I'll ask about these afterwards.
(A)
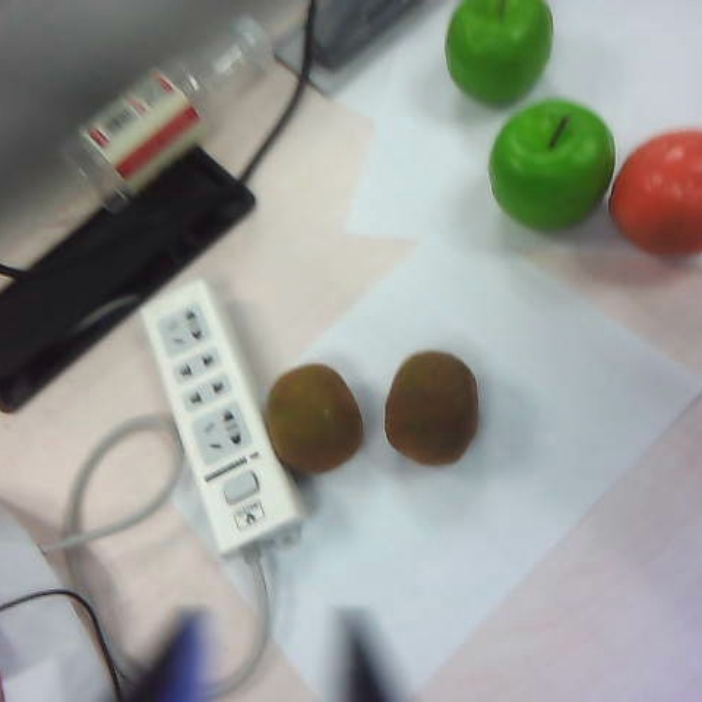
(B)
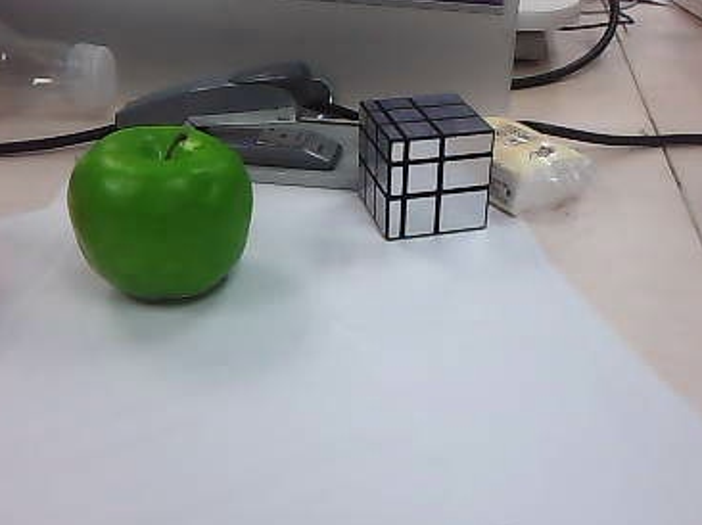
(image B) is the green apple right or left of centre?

left

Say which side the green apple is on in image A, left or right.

right

